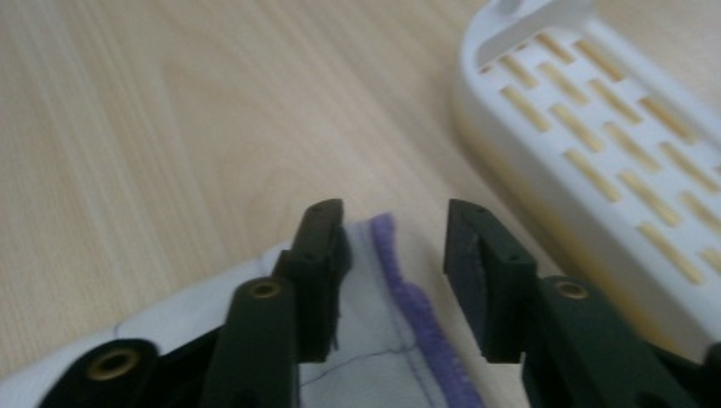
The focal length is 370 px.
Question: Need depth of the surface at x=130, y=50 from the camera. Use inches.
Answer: Roughly 6.5 inches from the viewpoint.

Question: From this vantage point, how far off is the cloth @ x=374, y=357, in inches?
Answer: Roughly 3.8 inches.

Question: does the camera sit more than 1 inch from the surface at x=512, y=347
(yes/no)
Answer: Yes

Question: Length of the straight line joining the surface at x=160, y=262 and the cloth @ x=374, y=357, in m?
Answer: Estimated: 0.086 meters.

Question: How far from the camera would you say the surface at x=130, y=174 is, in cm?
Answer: 14.5 centimeters, roughly.

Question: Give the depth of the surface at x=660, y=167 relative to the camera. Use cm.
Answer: The camera is 12.1 centimeters from the surface at x=660, y=167.

